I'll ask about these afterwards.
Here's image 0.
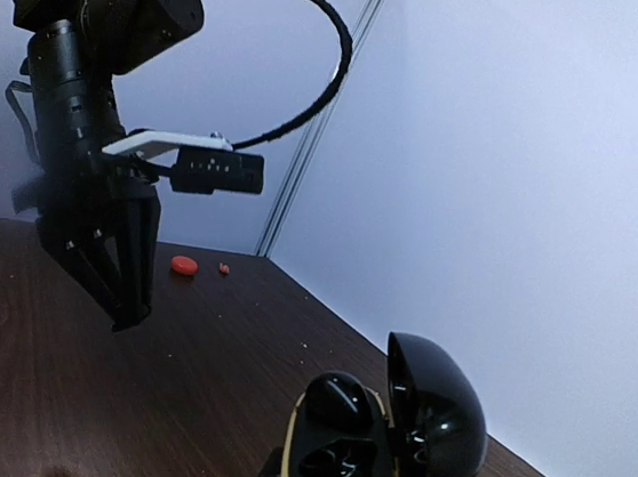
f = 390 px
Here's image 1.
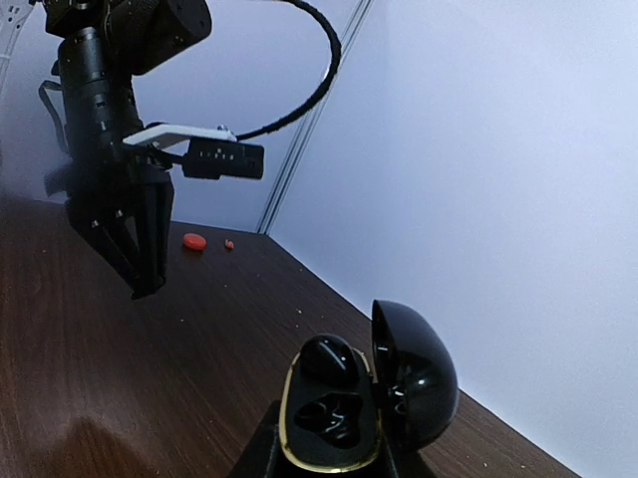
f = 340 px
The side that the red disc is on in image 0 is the left.
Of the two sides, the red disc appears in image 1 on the left.
